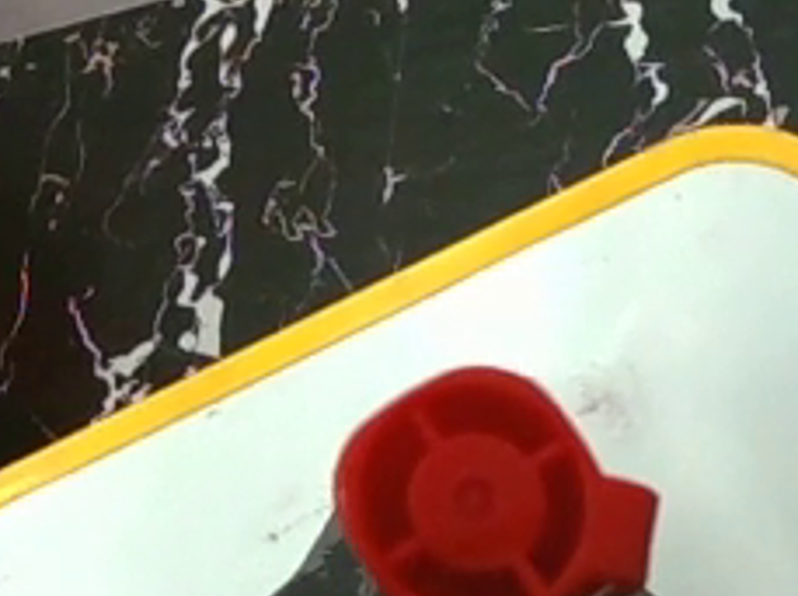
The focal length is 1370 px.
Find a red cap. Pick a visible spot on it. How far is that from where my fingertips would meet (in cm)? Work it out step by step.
Where the fingertips would meet: at (475, 513), depth ≈ 14.9 cm
Red cap: at (482, 514), depth ≈ 8.9 cm
Forward = object depth - fingertip depth = 8.9 - 14.9 = -6.0 cm
Right of the fingertips ≈ 0.1 cm
Down from the fingertips ≈ -0.8 cm
Total distance = √(forward² + right² + down²) = √((-6.0)² + 0.1² + (-0.8)²) = 6.1 cm
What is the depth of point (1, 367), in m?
0.520
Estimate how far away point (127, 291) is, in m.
0.517
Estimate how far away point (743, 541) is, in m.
0.213
